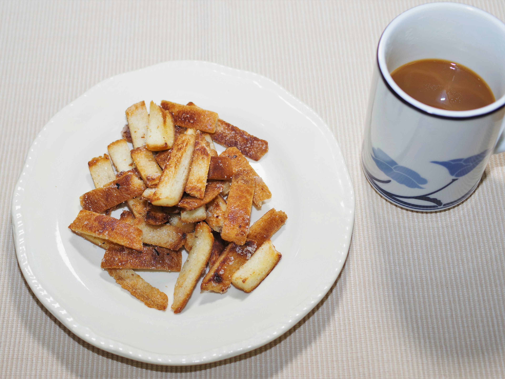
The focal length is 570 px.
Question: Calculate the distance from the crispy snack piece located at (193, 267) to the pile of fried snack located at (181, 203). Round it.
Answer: 5 cm

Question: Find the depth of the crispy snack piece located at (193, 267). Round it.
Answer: 41 cm

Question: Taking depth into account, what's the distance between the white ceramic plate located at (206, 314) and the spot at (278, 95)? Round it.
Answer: 19 cm

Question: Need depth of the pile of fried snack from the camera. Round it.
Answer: 40 cm

